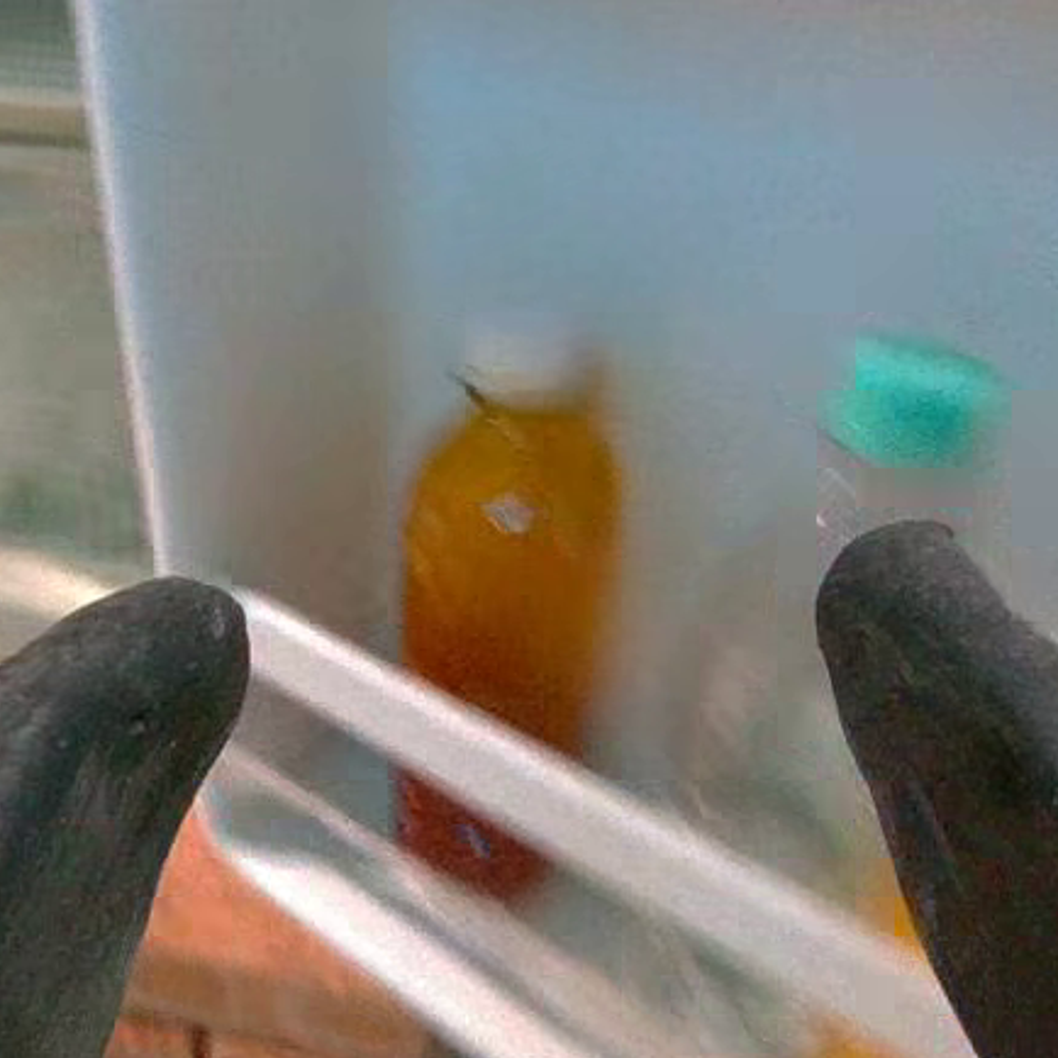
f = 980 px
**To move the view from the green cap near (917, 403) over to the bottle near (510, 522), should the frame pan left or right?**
left

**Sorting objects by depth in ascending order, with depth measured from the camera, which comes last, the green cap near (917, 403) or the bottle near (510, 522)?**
the bottle

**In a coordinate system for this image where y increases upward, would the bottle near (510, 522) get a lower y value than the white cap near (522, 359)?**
yes

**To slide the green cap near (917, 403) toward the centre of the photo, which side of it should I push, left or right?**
right

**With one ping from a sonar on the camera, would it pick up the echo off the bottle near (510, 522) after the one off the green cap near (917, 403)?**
yes

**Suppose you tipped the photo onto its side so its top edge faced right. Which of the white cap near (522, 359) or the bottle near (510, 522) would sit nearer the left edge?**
the bottle

